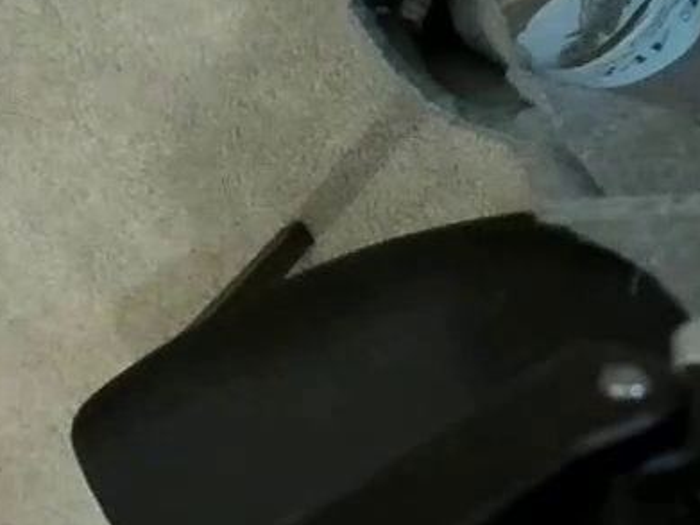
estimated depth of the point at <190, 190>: 128 centimeters.
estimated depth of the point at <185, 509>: 81 centimeters.
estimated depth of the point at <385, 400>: 76 centimeters.
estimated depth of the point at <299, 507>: 78 centimeters.
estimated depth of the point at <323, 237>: 126 centimeters.
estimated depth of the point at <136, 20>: 124 centimeters.
